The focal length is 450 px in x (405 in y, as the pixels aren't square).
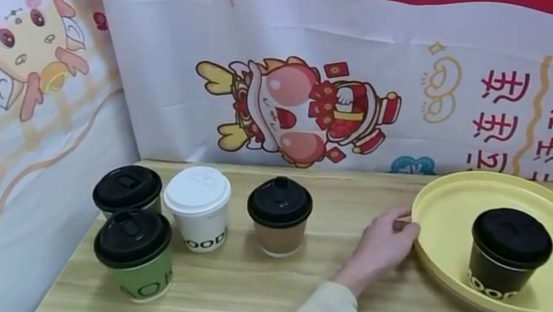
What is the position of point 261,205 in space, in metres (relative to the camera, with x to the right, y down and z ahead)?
(-0.020, 0.072, 0.632)

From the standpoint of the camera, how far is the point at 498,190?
69.3cm

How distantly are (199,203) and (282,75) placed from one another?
0.250 meters

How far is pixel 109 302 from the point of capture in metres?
0.645

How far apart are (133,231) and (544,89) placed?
2.049ft

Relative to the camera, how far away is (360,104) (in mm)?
736

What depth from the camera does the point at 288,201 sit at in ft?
2.077

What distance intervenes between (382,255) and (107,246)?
328 millimetres

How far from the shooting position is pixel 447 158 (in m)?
0.817

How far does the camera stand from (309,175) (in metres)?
0.834

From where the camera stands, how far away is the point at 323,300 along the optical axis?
1.746 feet

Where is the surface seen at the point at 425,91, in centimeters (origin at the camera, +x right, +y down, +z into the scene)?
(24.4, -11.5, 71.6)

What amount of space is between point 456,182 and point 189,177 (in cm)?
40.3

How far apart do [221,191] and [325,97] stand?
0.241 m

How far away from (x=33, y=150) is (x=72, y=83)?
11.7cm

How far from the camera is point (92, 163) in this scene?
771mm

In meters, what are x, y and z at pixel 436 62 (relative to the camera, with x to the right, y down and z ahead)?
(0.250, -0.161, 0.675)

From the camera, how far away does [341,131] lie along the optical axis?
785 mm
